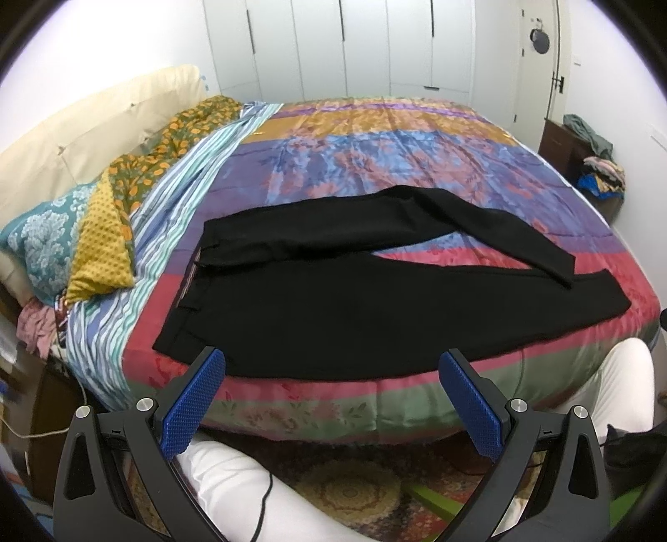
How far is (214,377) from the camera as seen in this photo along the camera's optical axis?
0.319 feet

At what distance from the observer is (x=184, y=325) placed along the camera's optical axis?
1.201 feet

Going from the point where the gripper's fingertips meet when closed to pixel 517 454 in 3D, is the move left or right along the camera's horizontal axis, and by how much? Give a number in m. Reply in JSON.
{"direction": "right", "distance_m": 0.050}

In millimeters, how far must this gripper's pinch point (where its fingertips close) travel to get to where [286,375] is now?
203

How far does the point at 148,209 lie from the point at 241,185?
0.286 m

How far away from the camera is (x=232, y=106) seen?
4.135 ft

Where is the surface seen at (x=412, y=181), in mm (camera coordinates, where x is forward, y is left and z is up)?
(614, -215, 245)

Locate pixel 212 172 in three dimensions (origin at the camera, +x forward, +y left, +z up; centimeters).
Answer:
(73.0, 38.3, 33.7)

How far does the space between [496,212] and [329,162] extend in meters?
0.483

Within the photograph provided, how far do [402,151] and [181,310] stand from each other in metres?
0.761

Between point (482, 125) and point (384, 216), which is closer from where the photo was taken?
point (384, 216)

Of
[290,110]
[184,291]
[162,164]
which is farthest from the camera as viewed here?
[290,110]

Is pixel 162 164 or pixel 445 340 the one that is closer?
pixel 445 340

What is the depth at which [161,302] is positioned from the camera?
414 mm

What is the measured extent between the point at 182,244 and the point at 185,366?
0.318 m

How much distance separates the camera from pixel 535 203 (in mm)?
525

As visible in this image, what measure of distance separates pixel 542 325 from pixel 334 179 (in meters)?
0.580

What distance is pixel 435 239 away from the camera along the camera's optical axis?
0.473 meters

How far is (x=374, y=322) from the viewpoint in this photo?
0.346 m

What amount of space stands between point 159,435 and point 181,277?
18.62 inches

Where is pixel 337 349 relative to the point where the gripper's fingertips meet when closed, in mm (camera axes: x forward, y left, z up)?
(193, -9, -61)

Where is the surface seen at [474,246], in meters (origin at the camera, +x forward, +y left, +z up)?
(0.450, -0.284, 0.058)

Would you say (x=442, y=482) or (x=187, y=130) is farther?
(x=187, y=130)

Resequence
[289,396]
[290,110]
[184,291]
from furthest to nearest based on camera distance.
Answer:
1. [290,110]
2. [184,291]
3. [289,396]

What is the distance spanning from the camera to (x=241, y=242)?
47.8 cm

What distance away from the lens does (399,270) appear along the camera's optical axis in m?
0.406

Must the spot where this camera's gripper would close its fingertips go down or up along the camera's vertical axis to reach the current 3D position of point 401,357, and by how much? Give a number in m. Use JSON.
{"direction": "down", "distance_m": 0.068}
